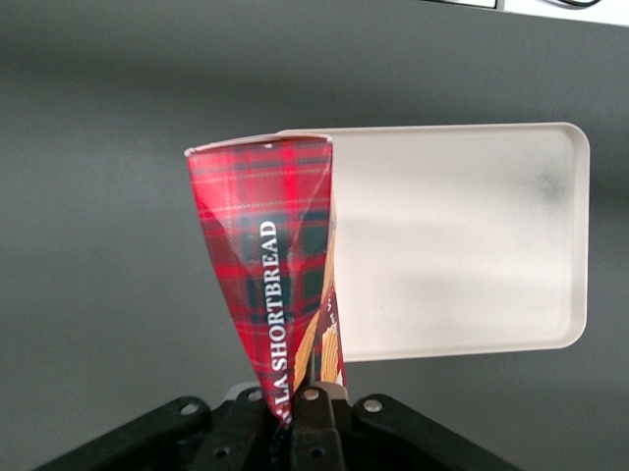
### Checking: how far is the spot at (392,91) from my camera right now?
433 millimeters

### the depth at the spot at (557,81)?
440 millimeters

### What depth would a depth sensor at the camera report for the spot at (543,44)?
436 millimeters

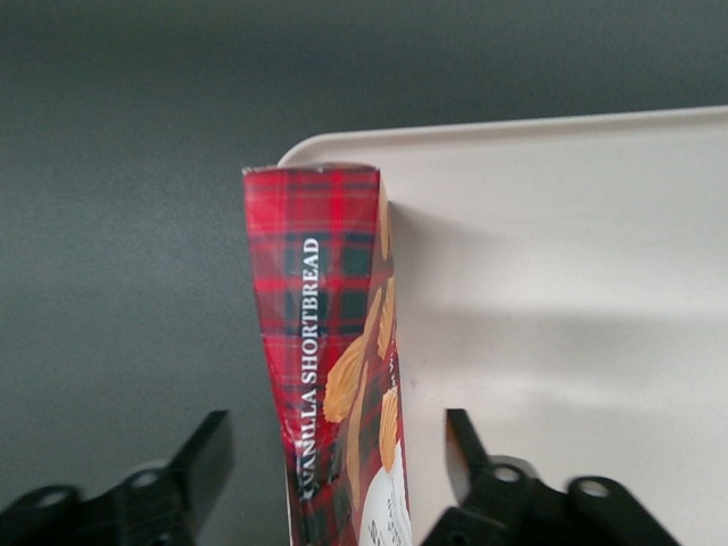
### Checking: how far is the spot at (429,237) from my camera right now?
231 millimeters

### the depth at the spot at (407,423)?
234 millimeters

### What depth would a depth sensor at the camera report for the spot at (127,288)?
238 millimeters

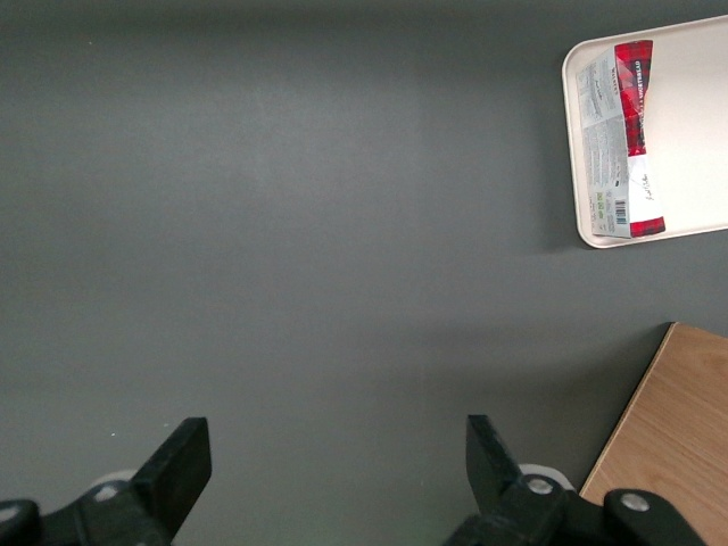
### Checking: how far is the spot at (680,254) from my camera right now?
596 millimeters

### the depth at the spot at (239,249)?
609 millimeters

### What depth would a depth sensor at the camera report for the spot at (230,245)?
608 millimeters

